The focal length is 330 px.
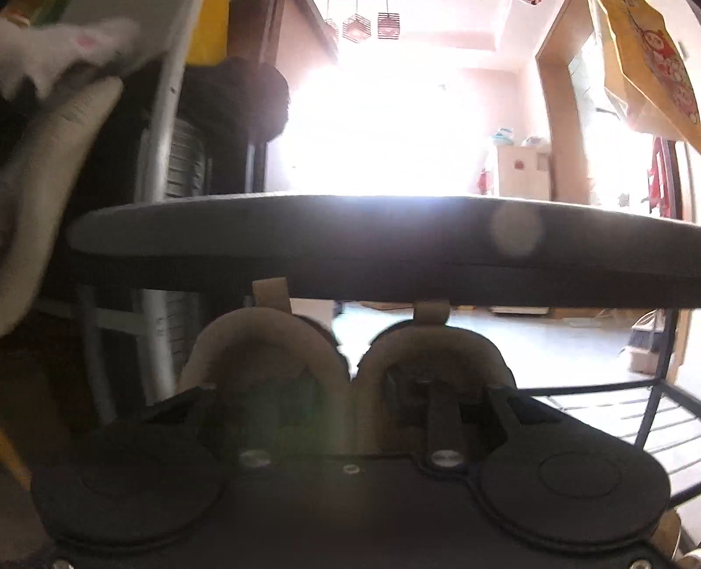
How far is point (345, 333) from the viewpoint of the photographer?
1.837 metres

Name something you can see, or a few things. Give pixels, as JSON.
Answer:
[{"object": "black shoe rack", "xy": [394, 245]}]

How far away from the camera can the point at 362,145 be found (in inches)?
108.05

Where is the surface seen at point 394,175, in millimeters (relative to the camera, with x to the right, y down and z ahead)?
(365, -1019, 2744)

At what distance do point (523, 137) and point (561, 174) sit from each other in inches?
21.79

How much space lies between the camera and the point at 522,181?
2.254m

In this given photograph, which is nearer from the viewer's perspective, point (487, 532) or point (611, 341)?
point (487, 532)

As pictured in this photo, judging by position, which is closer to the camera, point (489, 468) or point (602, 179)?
point (489, 468)

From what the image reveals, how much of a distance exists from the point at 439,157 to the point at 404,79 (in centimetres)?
86.4

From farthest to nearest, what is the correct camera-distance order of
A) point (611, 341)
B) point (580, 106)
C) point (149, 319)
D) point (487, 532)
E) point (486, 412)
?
point (580, 106)
point (611, 341)
point (149, 319)
point (486, 412)
point (487, 532)

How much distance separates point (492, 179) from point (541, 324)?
1245mm

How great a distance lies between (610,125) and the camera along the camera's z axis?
6.071 feet

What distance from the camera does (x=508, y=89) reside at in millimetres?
2416

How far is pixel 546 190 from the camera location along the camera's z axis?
7.253 feet

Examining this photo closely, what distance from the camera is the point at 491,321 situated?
7.315 ft

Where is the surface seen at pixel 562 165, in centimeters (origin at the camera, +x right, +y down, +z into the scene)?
(169.8, -101.6, 211.3)

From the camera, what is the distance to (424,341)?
10.6cm

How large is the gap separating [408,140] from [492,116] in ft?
2.764
